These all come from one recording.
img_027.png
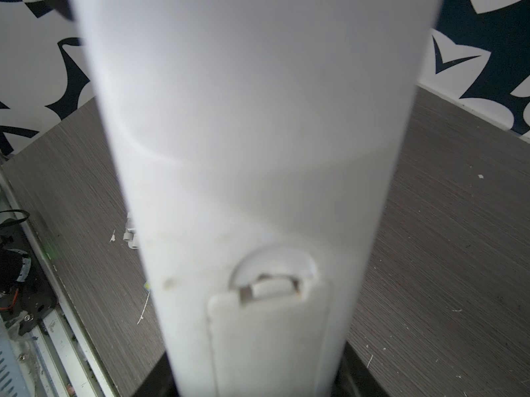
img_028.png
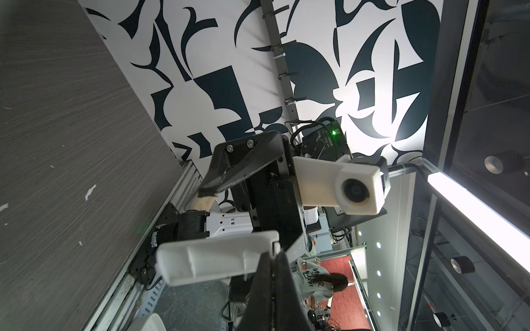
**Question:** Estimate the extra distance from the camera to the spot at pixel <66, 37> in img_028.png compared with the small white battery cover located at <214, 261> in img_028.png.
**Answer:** Approximately 308 millimeters.

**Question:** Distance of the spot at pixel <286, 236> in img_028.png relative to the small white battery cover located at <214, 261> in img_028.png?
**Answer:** Approximately 97 millimeters.

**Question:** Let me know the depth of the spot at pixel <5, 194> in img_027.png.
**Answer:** Approximately 433 millimeters.

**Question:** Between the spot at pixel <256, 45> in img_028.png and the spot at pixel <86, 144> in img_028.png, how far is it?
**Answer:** Approximately 480 millimeters.

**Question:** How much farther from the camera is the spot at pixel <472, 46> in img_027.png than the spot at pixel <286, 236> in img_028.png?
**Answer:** 221 millimeters.

